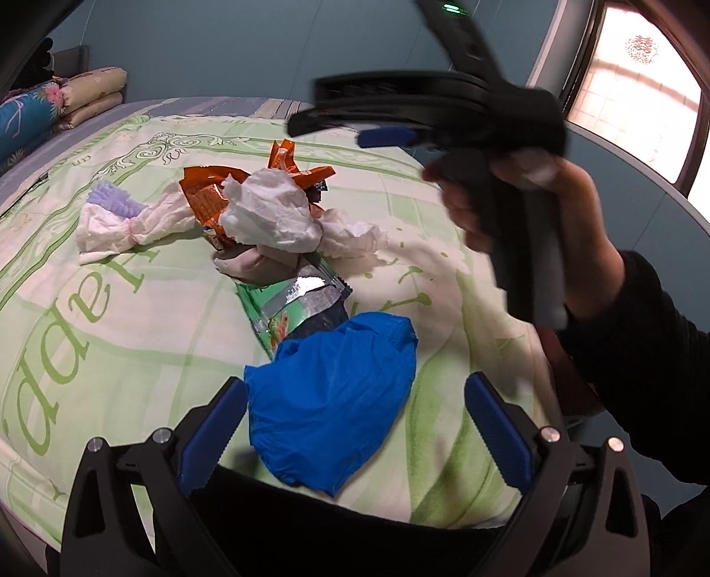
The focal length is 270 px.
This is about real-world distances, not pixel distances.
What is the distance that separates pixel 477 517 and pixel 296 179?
284mm

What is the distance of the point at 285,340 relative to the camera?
0.474 ft

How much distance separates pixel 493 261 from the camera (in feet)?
0.478

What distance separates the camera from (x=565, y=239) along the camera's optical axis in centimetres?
11.7

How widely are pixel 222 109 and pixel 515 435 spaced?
4.410 feet

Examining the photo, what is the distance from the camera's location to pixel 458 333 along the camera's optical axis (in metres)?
0.232

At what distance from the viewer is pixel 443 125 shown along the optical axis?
0.345 feet

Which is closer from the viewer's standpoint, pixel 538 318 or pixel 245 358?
pixel 538 318

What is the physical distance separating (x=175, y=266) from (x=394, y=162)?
1.585 ft

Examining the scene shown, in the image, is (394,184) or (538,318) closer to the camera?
(538,318)

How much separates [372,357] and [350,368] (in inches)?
0.64

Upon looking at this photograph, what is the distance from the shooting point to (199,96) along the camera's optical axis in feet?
3.671

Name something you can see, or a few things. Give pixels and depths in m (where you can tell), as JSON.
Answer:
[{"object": "window", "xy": [639, 80]}, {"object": "orange snack wrapper", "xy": [208, 195], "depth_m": 0.206}, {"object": "crumpled blue plastic bag", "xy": [328, 399], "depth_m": 0.110}, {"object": "green foil wrapper", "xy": [293, 302], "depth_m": 0.168}, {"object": "green bedspread", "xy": [88, 319]}]

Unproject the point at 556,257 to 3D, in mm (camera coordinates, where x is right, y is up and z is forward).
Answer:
(110, 24, 119)

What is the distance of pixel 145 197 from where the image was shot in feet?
0.878

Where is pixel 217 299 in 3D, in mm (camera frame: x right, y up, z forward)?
(-104, 2, 187)

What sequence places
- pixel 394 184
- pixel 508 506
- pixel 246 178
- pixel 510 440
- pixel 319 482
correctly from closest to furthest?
pixel 510 440
pixel 319 482
pixel 508 506
pixel 246 178
pixel 394 184

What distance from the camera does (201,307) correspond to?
177 mm
